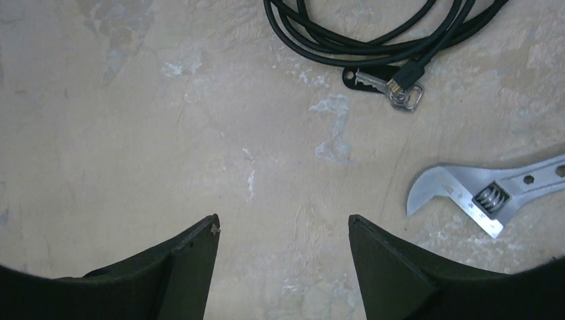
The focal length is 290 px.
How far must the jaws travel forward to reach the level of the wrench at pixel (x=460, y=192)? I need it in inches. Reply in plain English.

The remaining forward travel before the fingers are even with the wrench at pixel (x=460, y=192) is 1.8 inches.

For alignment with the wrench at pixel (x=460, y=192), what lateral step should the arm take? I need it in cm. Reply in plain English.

The sideways correction needed to align the end effector with the wrench at pixel (x=460, y=192) is 12.8 centimetres to the right.

